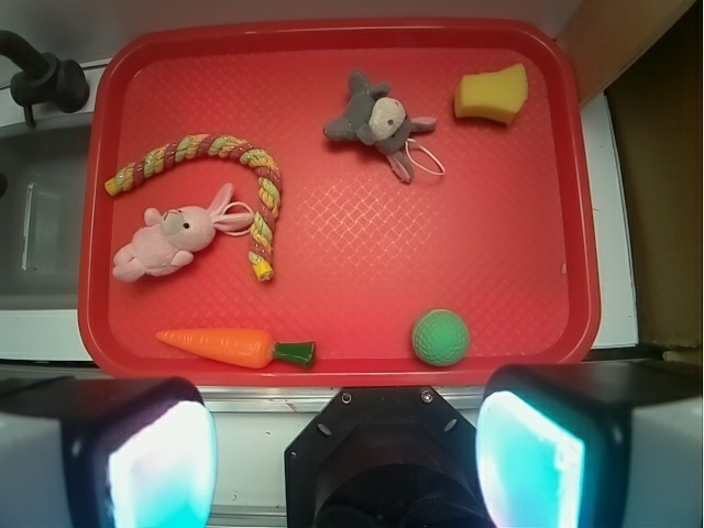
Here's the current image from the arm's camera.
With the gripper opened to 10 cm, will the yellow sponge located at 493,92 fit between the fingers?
yes
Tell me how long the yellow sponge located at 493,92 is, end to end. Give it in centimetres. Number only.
5.9
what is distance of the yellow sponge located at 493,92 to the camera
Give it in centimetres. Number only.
28.1
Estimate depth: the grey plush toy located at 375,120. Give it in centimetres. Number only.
27.9
